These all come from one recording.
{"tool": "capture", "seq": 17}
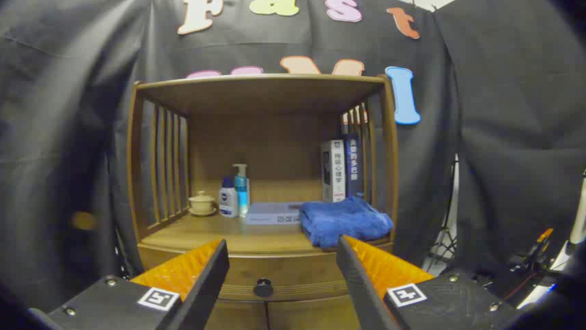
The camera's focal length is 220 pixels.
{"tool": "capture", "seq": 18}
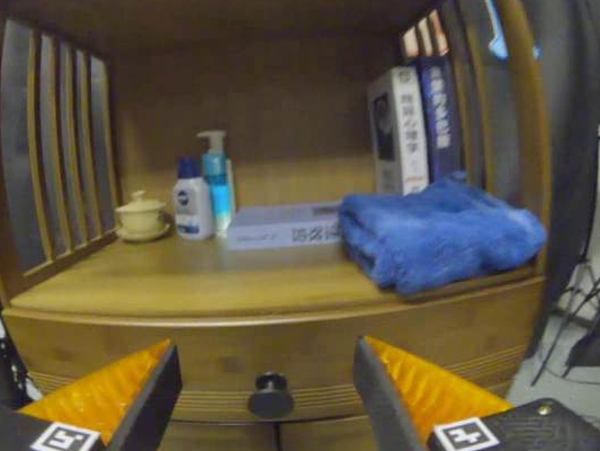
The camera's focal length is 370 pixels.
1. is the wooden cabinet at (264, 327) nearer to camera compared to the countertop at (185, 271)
yes
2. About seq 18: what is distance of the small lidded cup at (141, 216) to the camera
approximately 524 millimetres
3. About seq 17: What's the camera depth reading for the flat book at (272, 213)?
approximately 591 millimetres
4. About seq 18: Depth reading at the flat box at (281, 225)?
approximately 472 millimetres
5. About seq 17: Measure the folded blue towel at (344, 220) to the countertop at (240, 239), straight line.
approximately 232 millimetres
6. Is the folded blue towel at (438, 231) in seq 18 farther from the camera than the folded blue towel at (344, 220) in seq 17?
no
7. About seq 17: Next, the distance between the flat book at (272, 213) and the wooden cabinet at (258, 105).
approximately 352 millimetres
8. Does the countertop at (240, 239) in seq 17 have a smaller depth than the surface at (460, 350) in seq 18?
no
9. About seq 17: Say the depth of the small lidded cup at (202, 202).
approximately 633 millimetres
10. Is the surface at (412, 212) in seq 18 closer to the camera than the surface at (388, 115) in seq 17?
yes
